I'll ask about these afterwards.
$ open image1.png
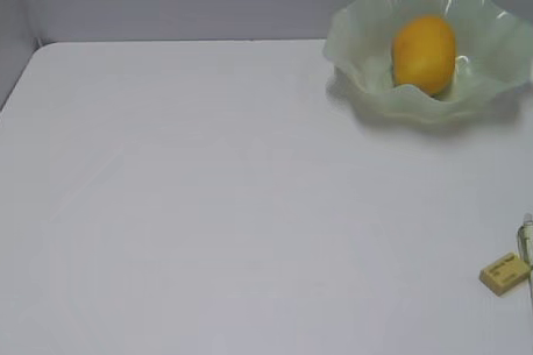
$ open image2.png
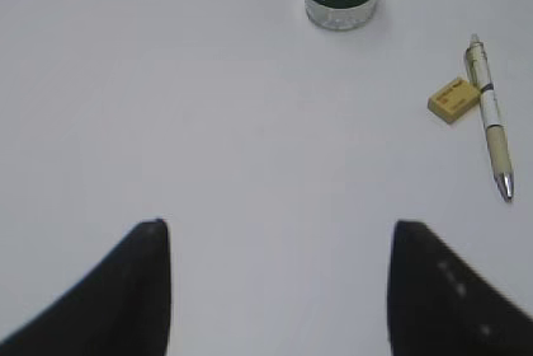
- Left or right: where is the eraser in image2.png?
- Right
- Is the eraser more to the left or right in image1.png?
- Right
